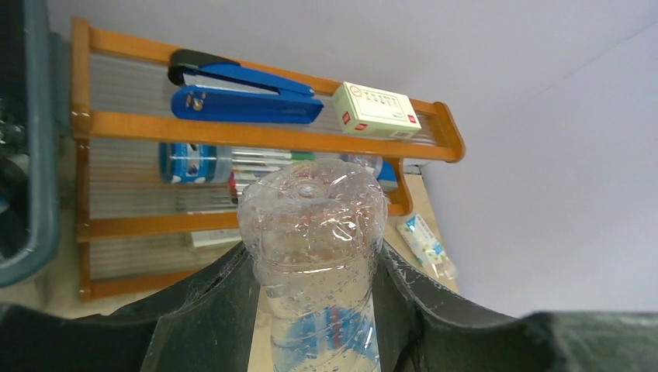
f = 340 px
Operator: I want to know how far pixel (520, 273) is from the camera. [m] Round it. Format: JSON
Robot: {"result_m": 0.76}
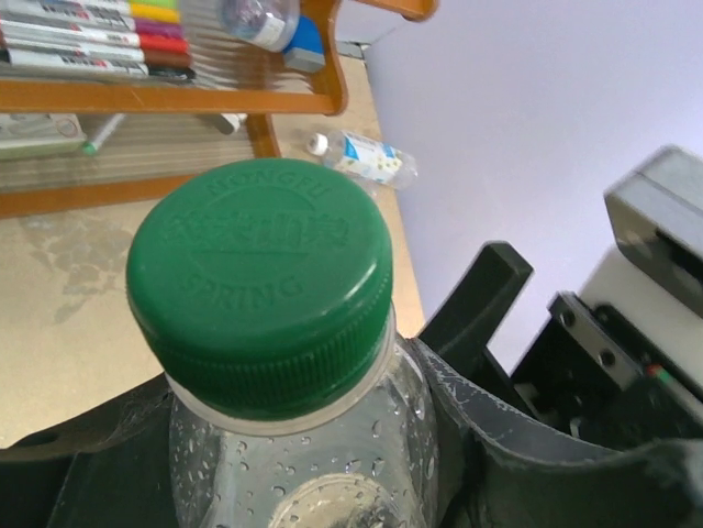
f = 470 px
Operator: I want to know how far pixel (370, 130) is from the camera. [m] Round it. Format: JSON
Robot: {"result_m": 0.85}
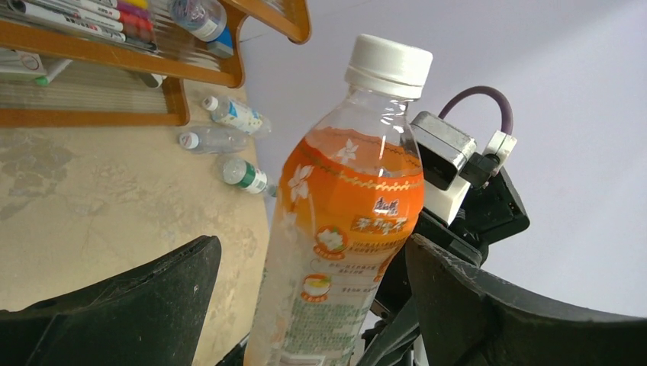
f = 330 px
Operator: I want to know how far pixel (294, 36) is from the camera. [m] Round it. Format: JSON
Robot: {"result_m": 0.49}
